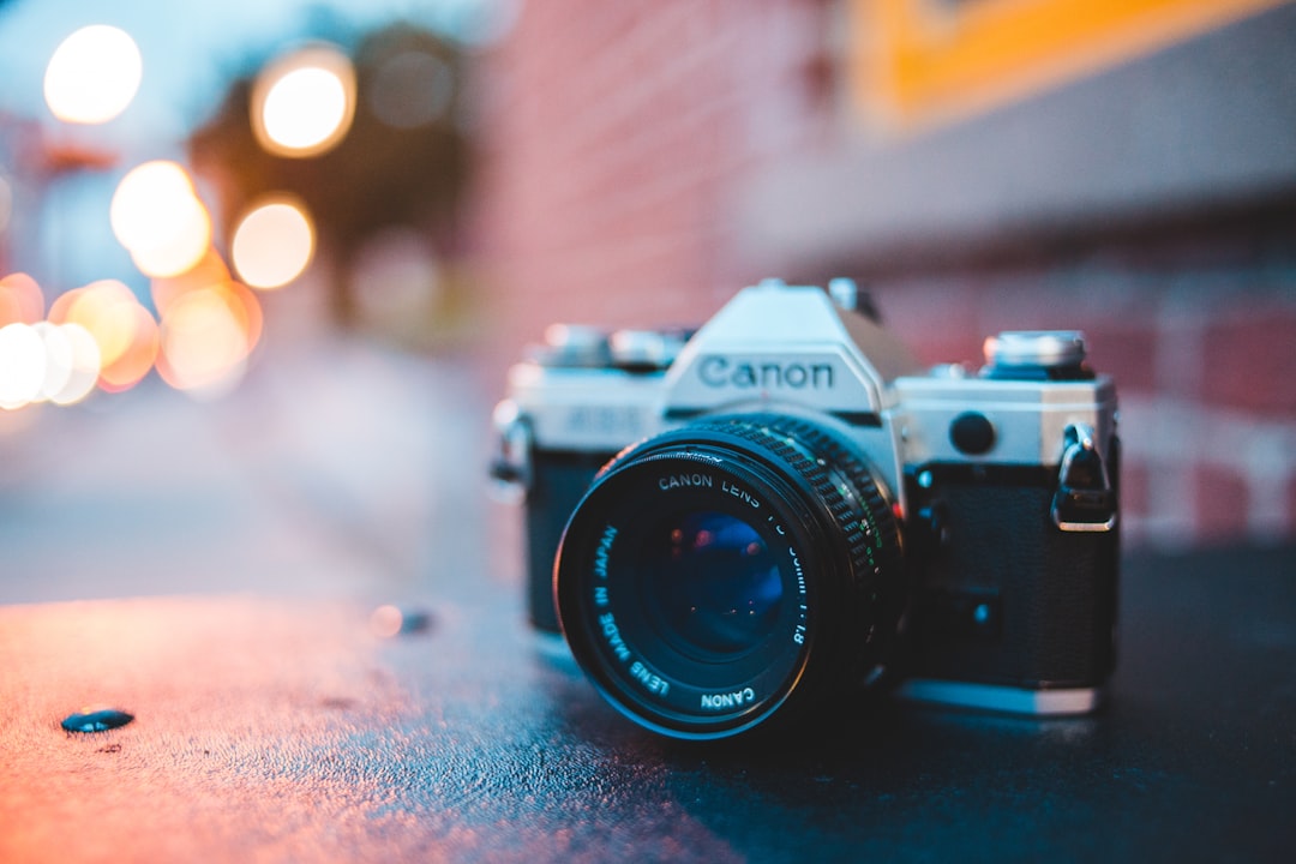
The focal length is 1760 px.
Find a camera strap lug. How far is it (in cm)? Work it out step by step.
Position in the image: (1083, 486)
Endpoints: (1078, 424), (1086, 532)
Span in the image = sqrt((1086 - 1078)^2 + (532 - 424)^2) = 108 px
True span ≈ 2.2 cm
Depth = focal length * true span / span in the image = 1760 * 2.2 / 108 = 35.9 cm
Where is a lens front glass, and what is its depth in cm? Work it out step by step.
Position in the image: (711, 585)
Endpoints: (667, 519), (751, 648)
Span in the image = sqrt((751 - 667)^2 + (648 - 519)^2) = 154 px
True span ≈ 3.1 cm
Depth = focal length * true span / span in the image = 1760 * 3.1 / 154 = 35.4 cm
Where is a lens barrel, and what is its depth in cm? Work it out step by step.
Position in the image: (731, 575)
Endpoints: (568, 637), (892, 516)
Span in the image = sqrt((892 - 568)^2 + (637 - 516)^2) = 346 px
True span ≈ 6.8 cm
Depth = focal length * true span / span in the image = 1760 * 6.8 / 346 = 34.6 cm
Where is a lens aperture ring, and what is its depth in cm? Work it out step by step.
Position in the image: (838, 498)
Endpoints: (771, 414), (903, 606)
Span in the image = sqrt((903 - 771)^2 + (606 - 414)^2) = 233 px
True span ≈ 4.6 cm
Depth = focal length * true span / span in the image = 1760 * 4.6 / 233 = 34.7 cm
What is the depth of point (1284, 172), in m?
0.490
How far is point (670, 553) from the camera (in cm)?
35.9
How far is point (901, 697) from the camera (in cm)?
37.9
